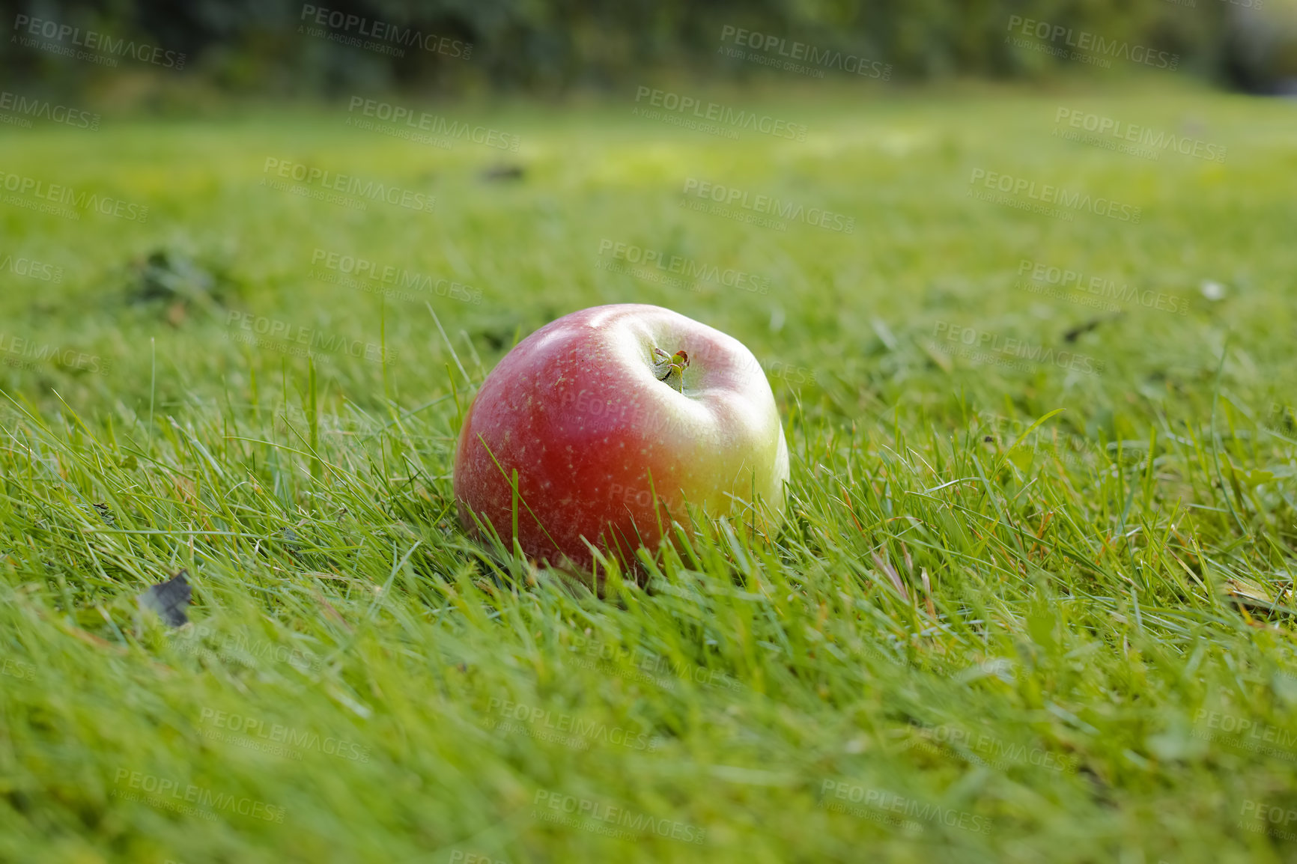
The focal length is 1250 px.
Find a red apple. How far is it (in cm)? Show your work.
Location: (620, 436)
Opposite edges: (457, 465), (773, 407)
Size in the image = √((773 - 457)² + (465 - 407)²) = 321 px
Physical size ≈ 7.6 cm
Distance from the camera = focal length · physical size / size in the image = 1250 · 7.6 / 321 = 29.6 cm
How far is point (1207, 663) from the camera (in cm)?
26.3
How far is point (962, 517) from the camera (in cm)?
31.3
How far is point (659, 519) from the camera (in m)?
0.29
